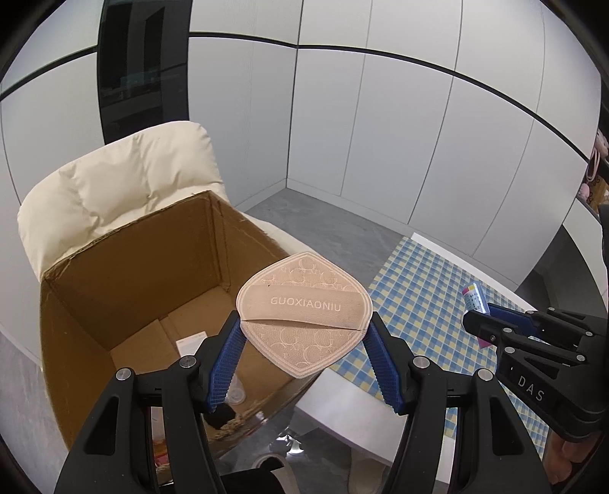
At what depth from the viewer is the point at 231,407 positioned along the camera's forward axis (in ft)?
0.951

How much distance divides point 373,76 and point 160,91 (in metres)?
1.006

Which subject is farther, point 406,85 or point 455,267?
point 406,85

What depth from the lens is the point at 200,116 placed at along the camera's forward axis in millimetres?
794

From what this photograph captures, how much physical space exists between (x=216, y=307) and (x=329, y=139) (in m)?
1.224

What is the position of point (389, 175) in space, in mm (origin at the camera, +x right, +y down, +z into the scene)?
(493, -465, 1213)

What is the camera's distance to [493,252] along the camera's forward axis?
1.051 m

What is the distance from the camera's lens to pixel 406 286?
0.458 meters

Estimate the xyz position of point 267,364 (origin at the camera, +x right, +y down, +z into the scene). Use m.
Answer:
(-0.060, 0.179, 0.357)

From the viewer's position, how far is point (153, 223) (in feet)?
0.902

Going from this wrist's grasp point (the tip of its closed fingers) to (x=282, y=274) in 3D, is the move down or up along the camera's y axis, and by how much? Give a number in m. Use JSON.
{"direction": "up", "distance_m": 0.026}

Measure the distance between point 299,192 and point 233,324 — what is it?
1615mm

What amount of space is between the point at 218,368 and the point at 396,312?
0.397 m

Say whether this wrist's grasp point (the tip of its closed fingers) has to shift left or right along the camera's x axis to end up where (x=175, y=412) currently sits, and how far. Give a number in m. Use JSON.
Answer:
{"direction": "left", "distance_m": 0.035}

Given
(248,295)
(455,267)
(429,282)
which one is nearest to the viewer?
(248,295)

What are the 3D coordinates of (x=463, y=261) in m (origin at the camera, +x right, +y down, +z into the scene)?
(0.445, 0.013, 0.538)

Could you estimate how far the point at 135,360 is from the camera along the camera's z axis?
305mm

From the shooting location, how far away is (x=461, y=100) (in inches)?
28.88

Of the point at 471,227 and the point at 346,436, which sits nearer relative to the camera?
the point at 346,436

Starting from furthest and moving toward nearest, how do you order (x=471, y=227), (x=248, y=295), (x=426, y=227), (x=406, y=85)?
(x=426, y=227), (x=471, y=227), (x=406, y=85), (x=248, y=295)

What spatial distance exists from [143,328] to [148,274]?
126 millimetres

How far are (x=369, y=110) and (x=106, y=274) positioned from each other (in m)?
1.309

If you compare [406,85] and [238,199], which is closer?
[406,85]

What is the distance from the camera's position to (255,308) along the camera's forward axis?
4.27 inches

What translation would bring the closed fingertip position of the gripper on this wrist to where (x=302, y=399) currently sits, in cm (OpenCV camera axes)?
(0.0, 16.6, 15.4)

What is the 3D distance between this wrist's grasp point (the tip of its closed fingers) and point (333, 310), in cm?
2.7

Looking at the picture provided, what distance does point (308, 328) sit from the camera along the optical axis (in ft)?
0.344
